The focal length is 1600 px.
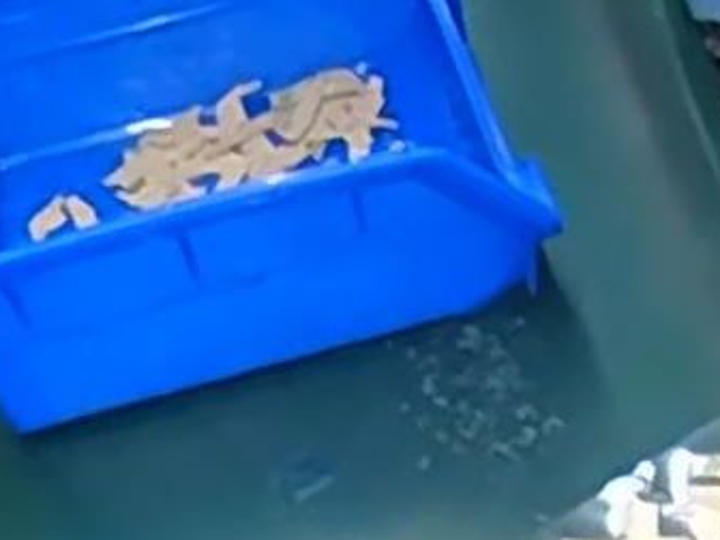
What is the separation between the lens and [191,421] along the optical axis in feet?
1.224

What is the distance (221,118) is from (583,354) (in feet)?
0.382

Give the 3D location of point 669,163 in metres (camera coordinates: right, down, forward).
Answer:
(0.077, -0.026, 0.398)

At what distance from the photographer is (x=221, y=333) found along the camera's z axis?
14.14 inches

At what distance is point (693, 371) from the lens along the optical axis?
36.3 centimetres

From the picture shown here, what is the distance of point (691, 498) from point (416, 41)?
0.140 meters

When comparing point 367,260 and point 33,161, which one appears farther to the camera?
point 33,161

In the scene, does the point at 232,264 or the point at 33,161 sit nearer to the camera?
the point at 232,264

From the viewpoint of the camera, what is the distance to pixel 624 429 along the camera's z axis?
359mm

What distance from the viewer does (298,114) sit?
41.7 cm

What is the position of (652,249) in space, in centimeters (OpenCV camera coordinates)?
(7.0, -0.5, 38.3)

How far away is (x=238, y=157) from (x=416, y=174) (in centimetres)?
10.3

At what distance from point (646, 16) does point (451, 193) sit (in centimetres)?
13.0

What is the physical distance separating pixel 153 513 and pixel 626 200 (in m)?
0.137

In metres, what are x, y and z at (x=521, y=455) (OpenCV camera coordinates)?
(0.036, 0.041, 0.357)

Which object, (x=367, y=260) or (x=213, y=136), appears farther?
(x=213, y=136)

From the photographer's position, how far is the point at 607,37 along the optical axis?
428 mm

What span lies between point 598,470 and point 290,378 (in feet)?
0.243

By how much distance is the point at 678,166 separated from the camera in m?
0.397

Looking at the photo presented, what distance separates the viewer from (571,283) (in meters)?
0.381

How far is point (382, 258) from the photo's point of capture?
13.66 inches
